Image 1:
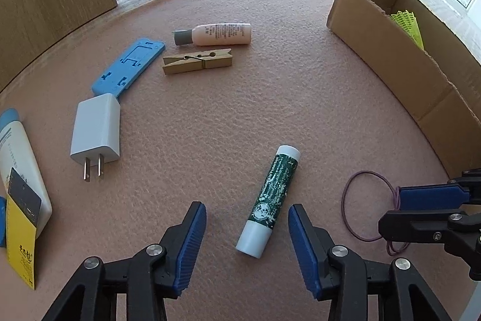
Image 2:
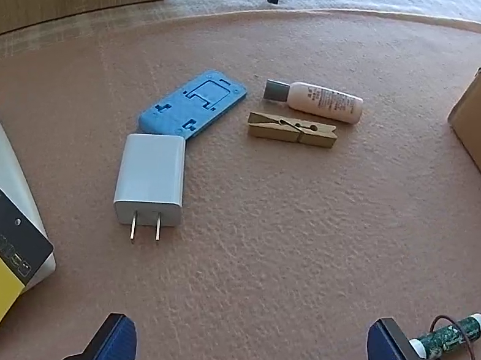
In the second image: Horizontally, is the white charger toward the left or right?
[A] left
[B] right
A
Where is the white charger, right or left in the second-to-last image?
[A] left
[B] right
A
